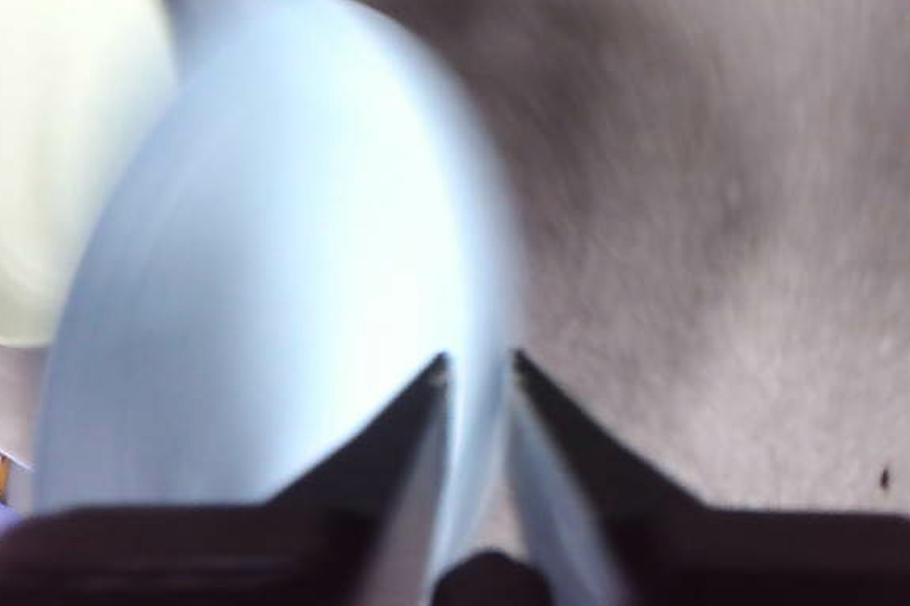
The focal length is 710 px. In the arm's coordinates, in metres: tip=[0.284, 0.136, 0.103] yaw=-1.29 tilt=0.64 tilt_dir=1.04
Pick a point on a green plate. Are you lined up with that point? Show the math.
Green plate: at (43, 93)
Going straight down, the gripper lands at: (630, 356)
Offset right in the image ≈ -0.277 m
Offset up in the image ≈ 0.108 m
Image right, in the arm's axes = (cos(yaw), sin(yaw)) = (cos(-1.29), sin(-1.29)) = (0.277, -0.961)
Image up, in the arm's axes = (-sin(yaw), cos(yaw)) = (0.961, 0.277)
Move = offset right × image right + offset up × image up = -0.277 × (0.277, -0.961) + 0.108 × (0.961, 0.277) = (0.027, 0.296) m
New position = tip + move = (0.284, 0.136) + (0.027, 0.296) = (0.311, 0.432) m
Length of the move = √(0.027² + 0.296²) = 0.297 m
Lined up (within 0.02 m)? 0.297 ≥ 0.02, so no
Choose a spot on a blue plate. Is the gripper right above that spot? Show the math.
Blue plate: at (281, 252)
Going straight down, the gripper lands at: (630, 356)
Offset right in the image ≈ -0.089 m
Offset up in the image ≈ 0.029 m
Image right, in the arm's axes = (cos(yaw), sin(yaw)) = (cos(-1.29), sin(-1.29)) = (0.277, -0.961)
Image up, in the arm's axes = (-sin(yaw), cos(yaw)) = (0.961, 0.277)
Move = offset right × image right + offset up × image up = -0.089 × (0.277, -0.961) + 0.029 × (0.961, 0.277) = (0.003, 0.094) m
New position = tip + move = (0.284, 0.136) + (0.003, 0.094) = (0.287, 0.230) m
Length of the move = √(0.003² + 0.094²) = 0.094 m
Lined up (within 0.02 m)? 0.094 ≥ 0.02, so no
